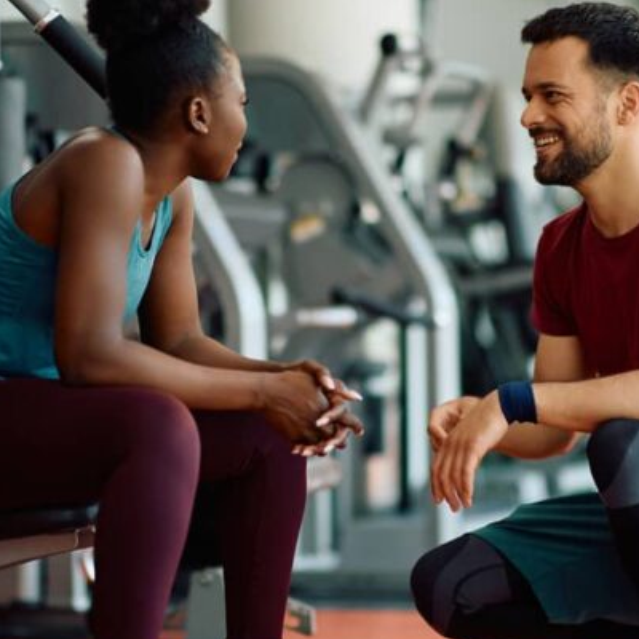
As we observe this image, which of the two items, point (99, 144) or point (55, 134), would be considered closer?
point (99, 144)

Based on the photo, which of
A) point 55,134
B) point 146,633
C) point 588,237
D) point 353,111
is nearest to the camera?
point 146,633

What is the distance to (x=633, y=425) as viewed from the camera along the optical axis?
361 centimetres

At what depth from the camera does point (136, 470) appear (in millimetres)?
3436

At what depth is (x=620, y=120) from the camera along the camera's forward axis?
155 inches

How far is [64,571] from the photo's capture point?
6.29m

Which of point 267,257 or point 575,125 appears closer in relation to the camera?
point 575,125

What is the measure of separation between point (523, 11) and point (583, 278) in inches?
654

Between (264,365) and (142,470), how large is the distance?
466 mm

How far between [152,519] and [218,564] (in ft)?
2.84

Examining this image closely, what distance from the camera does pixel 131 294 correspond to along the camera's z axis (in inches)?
151

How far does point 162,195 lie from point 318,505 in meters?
4.62

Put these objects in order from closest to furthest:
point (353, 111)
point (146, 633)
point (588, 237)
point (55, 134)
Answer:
point (146, 633) < point (588, 237) < point (55, 134) < point (353, 111)

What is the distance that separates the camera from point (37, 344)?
3.76 m

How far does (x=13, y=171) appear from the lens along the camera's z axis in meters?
5.51

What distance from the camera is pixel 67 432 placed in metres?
3.51

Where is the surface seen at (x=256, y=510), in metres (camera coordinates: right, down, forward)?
(-0.07, 0.23, 3.88)

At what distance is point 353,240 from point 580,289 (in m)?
4.31

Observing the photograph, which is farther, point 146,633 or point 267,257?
point 267,257

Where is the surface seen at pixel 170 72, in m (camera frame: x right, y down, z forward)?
(-0.17, -0.28, 3.73)

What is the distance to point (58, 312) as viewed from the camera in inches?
139

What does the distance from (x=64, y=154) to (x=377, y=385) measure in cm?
789

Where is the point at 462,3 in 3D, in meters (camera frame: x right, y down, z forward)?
(0.90, -2.00, 20.77)
